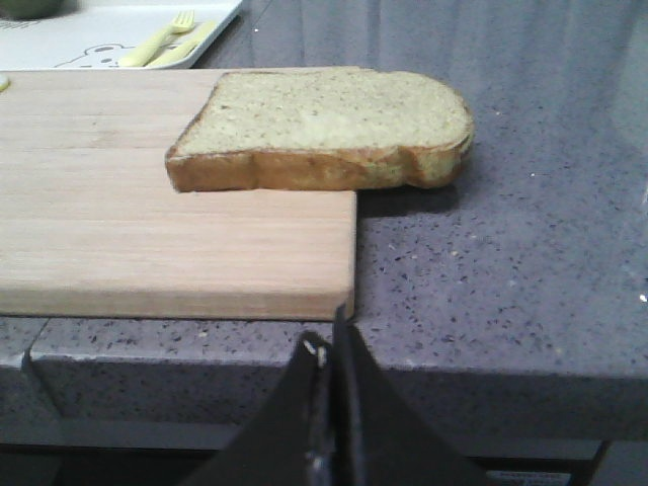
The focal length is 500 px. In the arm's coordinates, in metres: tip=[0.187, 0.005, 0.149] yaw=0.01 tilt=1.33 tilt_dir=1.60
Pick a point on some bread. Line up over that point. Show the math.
Bread: at (338, 129)
Spot straight below the gripper: (343, 470)
Gap right in the image ≈ 0.005 m
Gap up in the image ≈ 0.152 m
Image right, in the arm's axes = (cos(yaw), sin(yaw)) = (cos(0.01), sin(0.01)) = (1.000, 0.010)
Image up, in the arm's axes = (-sin(yaw), cos(yaw)) = (-0.010, 1.000)
Move = gap right × image right + gap up × image up = 0.005 × (1.000, 0.010) + 0.152 × (-0.010, 1.000) = (0.003, 0.152) m
Target = tip + move = (0.187, 0.005) + (0.003, 0.152) = (0.190, 0.157) m
Length of the move = √(0.003² + 0.152²) = 0.152 m
Lined up to begin with (within 0.02 m)? 0.152 ≥ 0.02, so no
